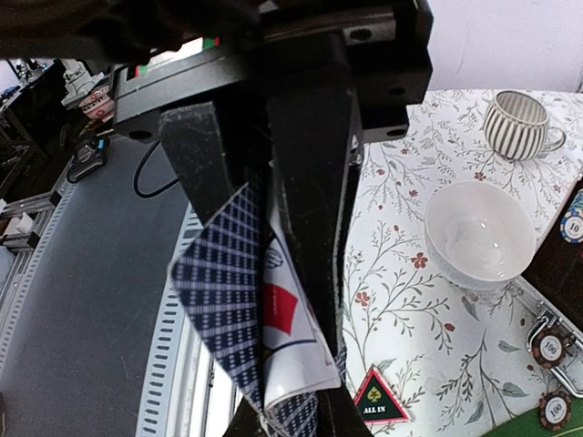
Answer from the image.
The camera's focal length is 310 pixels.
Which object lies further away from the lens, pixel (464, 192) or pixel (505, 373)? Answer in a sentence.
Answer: Pixel (464, 192) is the farther one.
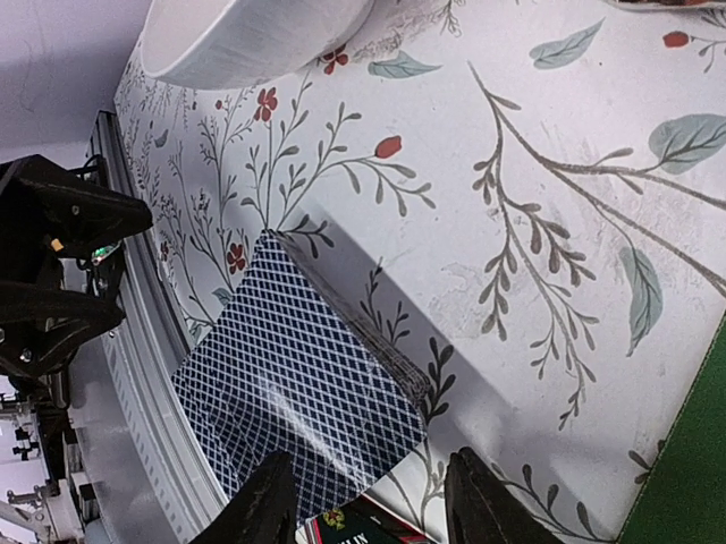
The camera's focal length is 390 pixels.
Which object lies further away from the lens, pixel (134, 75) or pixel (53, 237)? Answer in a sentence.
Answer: Pixel (134, 75) is the farther one.
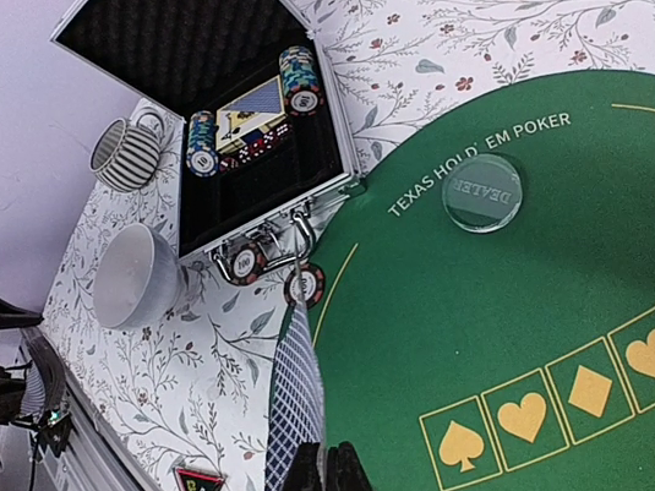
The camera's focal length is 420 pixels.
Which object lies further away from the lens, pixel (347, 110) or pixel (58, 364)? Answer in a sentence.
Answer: Pixel (347, 110) is the farther one.
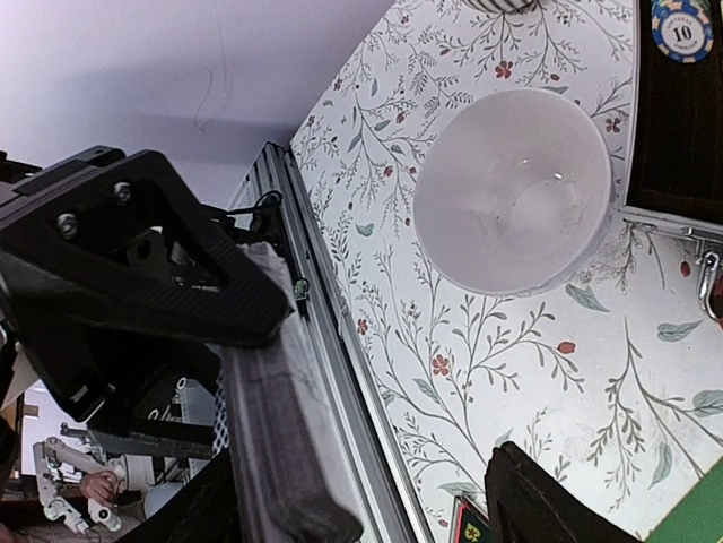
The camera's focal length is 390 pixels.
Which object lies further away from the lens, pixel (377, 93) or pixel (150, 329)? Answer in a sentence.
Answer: Pixel (377, 93) is the farther one.
